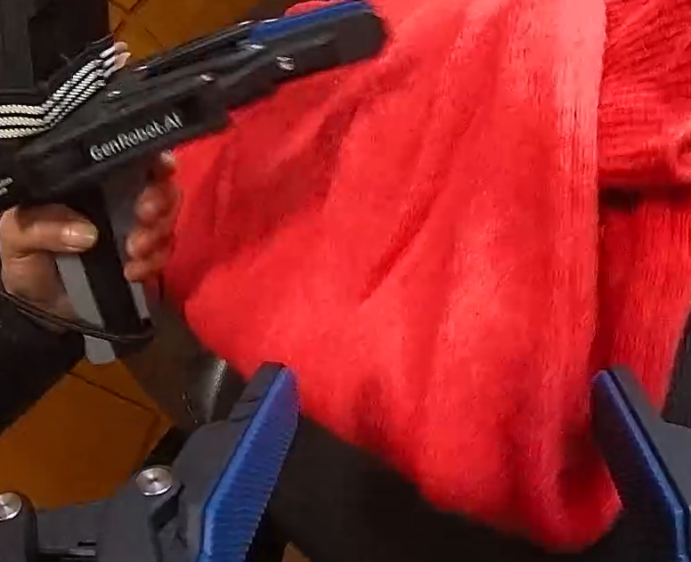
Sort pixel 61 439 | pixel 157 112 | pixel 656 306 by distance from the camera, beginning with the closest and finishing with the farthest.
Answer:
pixel 656 306 → pixel 157 112 → pixel 61 439

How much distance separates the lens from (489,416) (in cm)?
12.9

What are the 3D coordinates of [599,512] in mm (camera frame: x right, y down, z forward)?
(59, 59, 116)

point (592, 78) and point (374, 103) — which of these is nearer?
point (592, 78)

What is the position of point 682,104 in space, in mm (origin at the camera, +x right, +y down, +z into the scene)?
(94, -49, 127)

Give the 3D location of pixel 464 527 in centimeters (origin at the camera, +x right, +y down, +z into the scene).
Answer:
(3.4, 7.7, 15.6)

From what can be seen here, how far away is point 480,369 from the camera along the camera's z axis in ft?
0.438

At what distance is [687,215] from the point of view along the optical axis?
0.408 ft

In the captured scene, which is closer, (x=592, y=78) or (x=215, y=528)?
(x=215, y=528)

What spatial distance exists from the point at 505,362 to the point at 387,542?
0.087 meters

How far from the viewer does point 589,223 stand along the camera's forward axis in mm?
127

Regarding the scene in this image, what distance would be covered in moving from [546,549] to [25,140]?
22.7cm

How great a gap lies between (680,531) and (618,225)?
100mm

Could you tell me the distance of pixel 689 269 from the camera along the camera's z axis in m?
0.121

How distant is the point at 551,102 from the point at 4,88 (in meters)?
0.202

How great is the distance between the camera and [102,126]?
173 millimetres

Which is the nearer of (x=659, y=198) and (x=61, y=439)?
(x=659, y=198)

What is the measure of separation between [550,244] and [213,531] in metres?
0.102

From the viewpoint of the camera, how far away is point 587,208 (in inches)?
5.03

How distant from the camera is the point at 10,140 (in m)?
0.184

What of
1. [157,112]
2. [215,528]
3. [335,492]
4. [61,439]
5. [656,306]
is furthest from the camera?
[61,439]

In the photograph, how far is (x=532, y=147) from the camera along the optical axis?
14.0 centimetres

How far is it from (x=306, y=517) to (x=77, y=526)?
0.143 m
